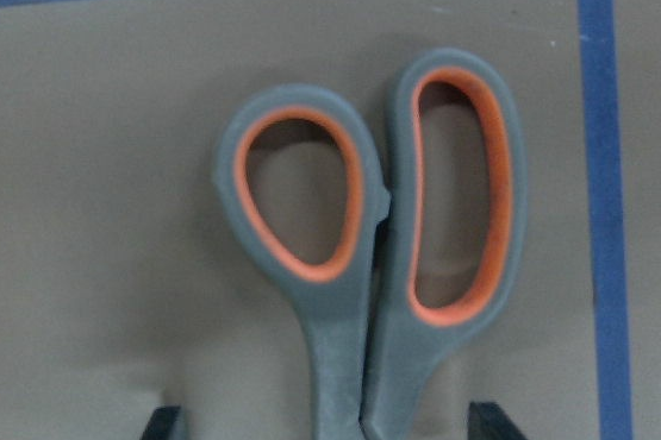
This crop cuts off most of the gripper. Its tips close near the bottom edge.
Question: Checking alignment with the handle seen at <413, 335>: does the arm go left or right?
Answer: right

Question: Checking alignment with the scissors seen at <373, 364>: does the arm go left or right?
Answer: right

Question: Gripper vs the handle seen at <413, 335> in the camera picture: move up or move down to point straight at it?
Answer: up

